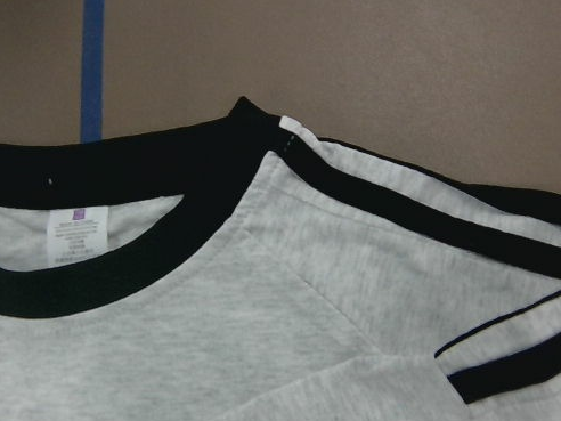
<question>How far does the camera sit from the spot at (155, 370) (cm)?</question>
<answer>20.6cm</answer>
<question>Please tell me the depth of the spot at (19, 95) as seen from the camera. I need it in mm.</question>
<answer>236mm</answer>
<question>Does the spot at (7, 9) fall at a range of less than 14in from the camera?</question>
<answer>yep</answer>
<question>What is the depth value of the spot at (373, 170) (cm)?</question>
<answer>20.7cm</answer>
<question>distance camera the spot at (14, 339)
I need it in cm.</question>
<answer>21.1cm</answer>
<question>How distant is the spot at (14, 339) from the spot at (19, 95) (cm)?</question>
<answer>10.9cm</answer>
